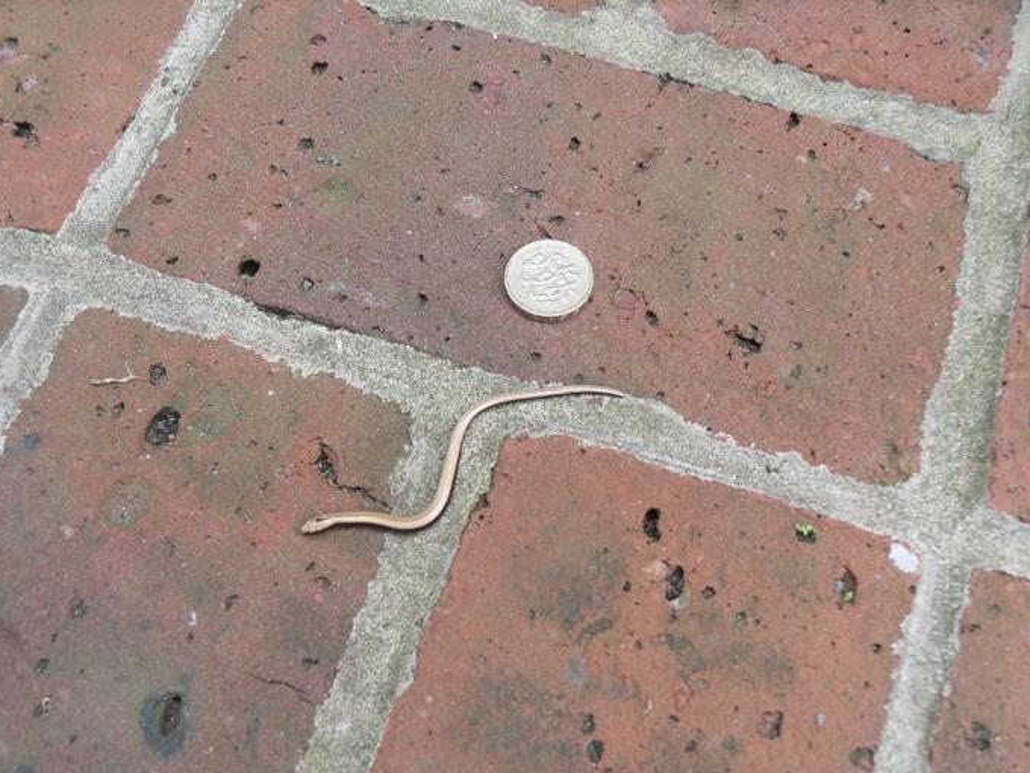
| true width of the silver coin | 2 cm |
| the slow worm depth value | 33 cm |
